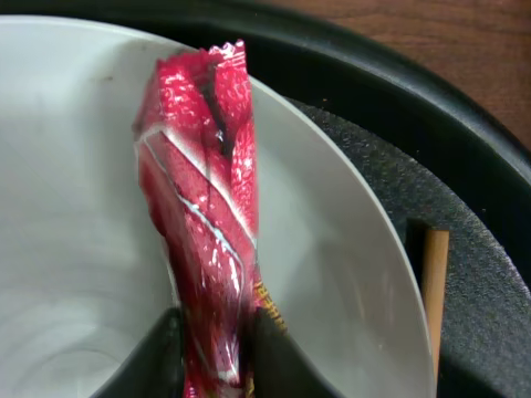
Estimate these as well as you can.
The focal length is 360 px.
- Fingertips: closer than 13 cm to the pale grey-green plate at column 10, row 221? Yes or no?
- Yes
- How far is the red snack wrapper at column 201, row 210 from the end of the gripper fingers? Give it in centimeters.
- Approx. 3.6 cm
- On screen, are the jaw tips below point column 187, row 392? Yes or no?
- No
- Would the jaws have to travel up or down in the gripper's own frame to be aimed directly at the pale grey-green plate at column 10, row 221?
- Up
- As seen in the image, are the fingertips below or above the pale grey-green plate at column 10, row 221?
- Below
